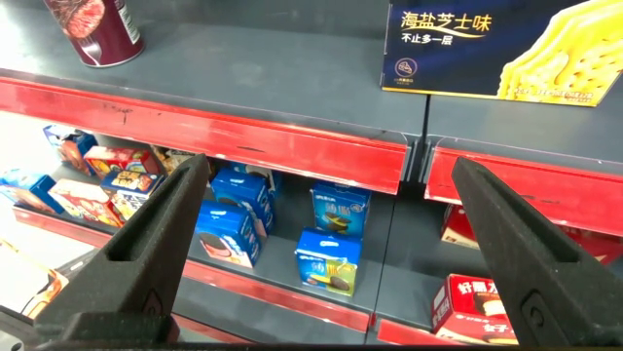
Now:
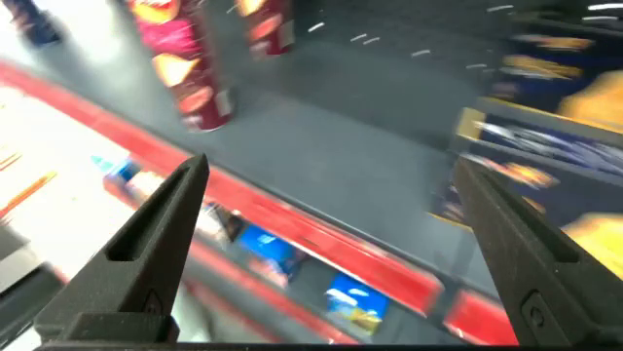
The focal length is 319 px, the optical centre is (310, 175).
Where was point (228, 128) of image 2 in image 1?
[142, 58]
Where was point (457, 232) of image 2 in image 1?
[413, 98]
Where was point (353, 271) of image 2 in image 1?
[310, 168]
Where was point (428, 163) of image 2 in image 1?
[371, 51]
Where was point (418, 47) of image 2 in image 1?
out of view
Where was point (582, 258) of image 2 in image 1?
on the gripper
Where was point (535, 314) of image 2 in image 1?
on the gripper
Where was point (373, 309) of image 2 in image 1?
[347, 257]
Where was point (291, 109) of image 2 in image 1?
[214, 34]
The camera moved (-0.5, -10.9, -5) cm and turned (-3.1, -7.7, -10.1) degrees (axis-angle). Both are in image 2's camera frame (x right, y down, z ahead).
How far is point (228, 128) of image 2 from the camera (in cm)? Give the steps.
Match in image 1: (142, 58)
Lens distortion: small
Without the rotation = (142, 58) rotated by (3.1, 7.7, 10.1) degrees = (213, 22)
Parallax in y = 22 - 128 = -106 px
Pixels from centre = 22 - 175 = -153 px
Depth = (focal length * move down - pixels from centre * move ahead) / parallax = (319 * (-10.9) - (-153) * (-5)) / (-106) = (-3477.1 - 765) / (-106) = -4242.1 / (-106) = 40.0 cm
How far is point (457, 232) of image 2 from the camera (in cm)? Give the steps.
Match in image 1: (413, 98)
Lens distortion: small
Without the rotation = (413, 98) rotated by (3.1, 7.7, 10.1) degrees = (479, 99)
Parallax in y = 99 - 232 = -133 px
Pixels from centre = 99 - 175 = -76 px
Depth = (focal length * move down - pixels from centre * move ahead) / parallax = (319 * (-10.9) - (-76) * (-5)) / (-133) = (-3477.1 - 380) / (-133) = -3857.1 / (-133) = 29.0 cm
